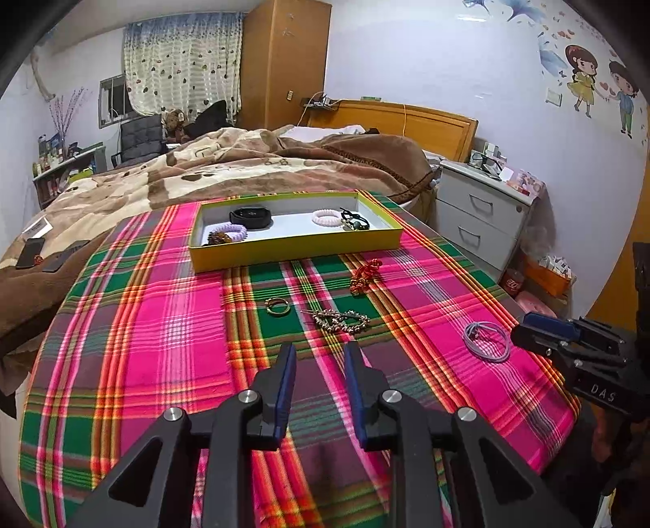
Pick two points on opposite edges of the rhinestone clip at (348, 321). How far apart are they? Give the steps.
True size ≈ 5.0 cm
Opposite edges: (315, 321), (370, 322)
Size in the image = √((370 − 315)² + (322 − 321)²) = 55 px
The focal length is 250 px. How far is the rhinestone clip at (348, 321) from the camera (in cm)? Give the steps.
Distance from the camera = focal length × true size / size in the image = 250 × 5.0 / 55 = 22.7 cm
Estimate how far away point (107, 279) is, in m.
0.242
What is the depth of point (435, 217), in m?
0.959
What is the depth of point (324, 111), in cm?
176.1
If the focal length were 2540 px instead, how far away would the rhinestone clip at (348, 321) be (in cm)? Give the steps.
Distance from the camera = focal length × true size / size in the image = 2540 × 5.0 / 55 = 230.9 cm
